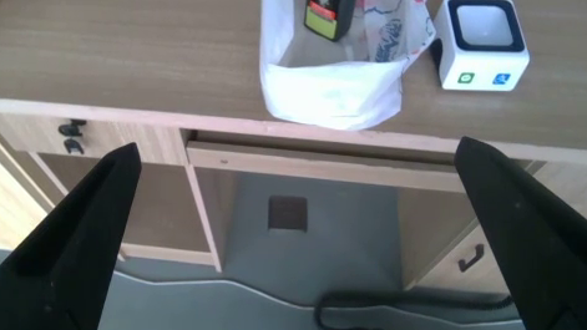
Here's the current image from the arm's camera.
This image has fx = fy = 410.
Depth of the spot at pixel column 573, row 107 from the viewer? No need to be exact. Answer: About 55 centimetres.
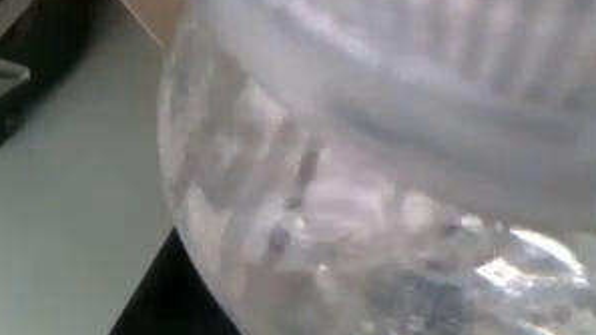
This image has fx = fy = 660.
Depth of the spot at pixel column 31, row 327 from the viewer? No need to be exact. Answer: About 148 centimetres.
